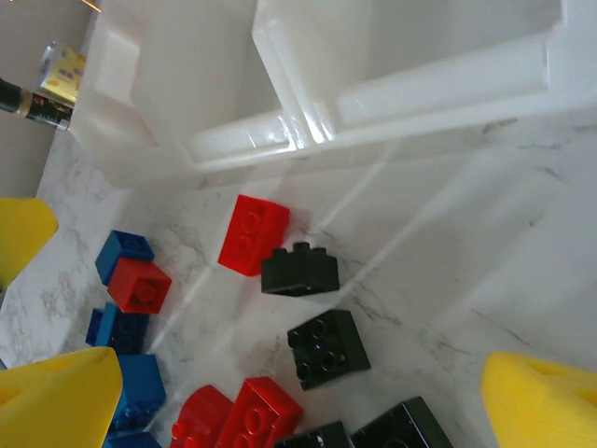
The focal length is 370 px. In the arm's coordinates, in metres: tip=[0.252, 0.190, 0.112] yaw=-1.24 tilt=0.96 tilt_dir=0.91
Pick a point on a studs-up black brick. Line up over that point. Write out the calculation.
Studs-up black brick: pixel (328, 352)
Going straight down, the gripper lands at: (435, 362)
Offset right in the image ≈ -0.042 m
Offset up in the image ≈ 0.005 m
Image right, in the arm's axes = (cos(yaw), sin(yaw)) = (cos(-1.24), sin(-1.24)) = (0.325, -0.946)
Image up, in the arm's axes = (-sin(yaw), cos(yaw)) = (0.946, 0.325)
Move = offset right × image right + offset up × image up = -0.042 × (0.325, -0.946) + 0.005 × (0.946, 0.325) = (-0.009, 0.041) m
Goal = tip + move = (0.252, 0.190) + (-0.009, 0.041) = (0.243, 0.231) m
Length of the move = √((-0.009)² + 0.041²) = 0.042 m
Lined up before the move (within 0.02 m)? 0.042 ≥ 0.02, so no
